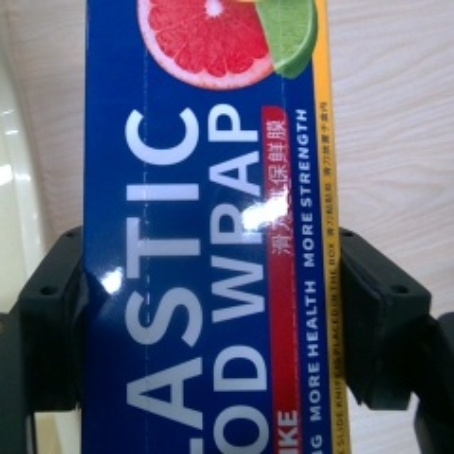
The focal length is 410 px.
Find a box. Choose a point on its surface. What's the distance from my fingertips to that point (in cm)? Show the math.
Where the fingertips would meet: at (201, 254), depth ≈ 11.4 cm
Box: at (214, 375), depth ≈ 8.1 cm
Forward = object depth - fingertip depth = 8.1 - 11.4 = -3.3 cm
Right of the fingertips ≈ 0.0 cm
Down from the fingertips ≈ 2.2 cm
Straight-line distance = √(forward² + right² + down²) = √((-3.3)² + 0.0² + 2.2²) = 4.0 cm
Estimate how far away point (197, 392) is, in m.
0.081
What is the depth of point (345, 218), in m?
0.361
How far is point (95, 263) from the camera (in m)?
0.084
